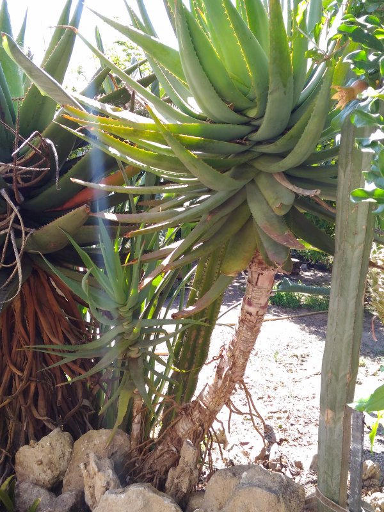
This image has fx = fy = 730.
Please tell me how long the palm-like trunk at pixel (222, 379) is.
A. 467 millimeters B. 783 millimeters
B.
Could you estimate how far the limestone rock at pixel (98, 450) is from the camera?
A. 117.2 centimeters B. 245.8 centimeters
B.
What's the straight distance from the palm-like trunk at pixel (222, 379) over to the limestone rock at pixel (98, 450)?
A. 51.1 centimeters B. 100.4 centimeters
A.
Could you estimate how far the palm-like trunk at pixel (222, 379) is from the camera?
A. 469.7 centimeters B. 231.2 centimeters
B.
